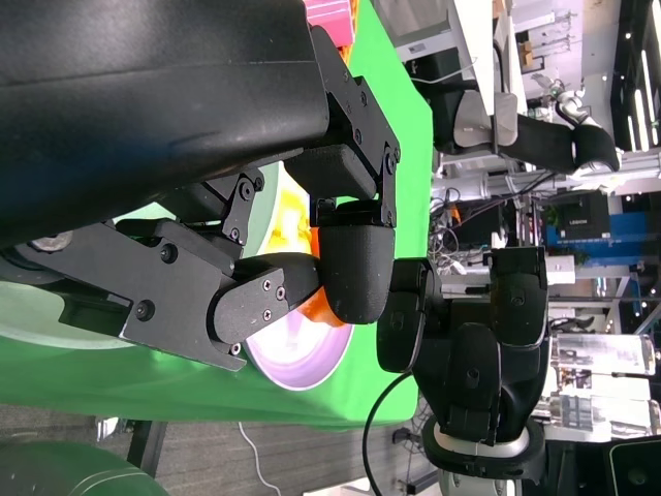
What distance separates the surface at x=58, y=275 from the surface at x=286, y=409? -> 16.7 inches
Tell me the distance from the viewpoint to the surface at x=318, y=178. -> 4.8 inches
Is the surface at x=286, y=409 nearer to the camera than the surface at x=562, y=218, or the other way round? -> the surface at x=286, y=409
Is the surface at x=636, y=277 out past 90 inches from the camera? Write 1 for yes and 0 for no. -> 1
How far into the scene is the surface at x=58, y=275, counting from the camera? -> 2.7 inches
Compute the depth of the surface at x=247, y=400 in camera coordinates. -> 16.1 inches
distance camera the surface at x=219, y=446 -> 49.6 inches
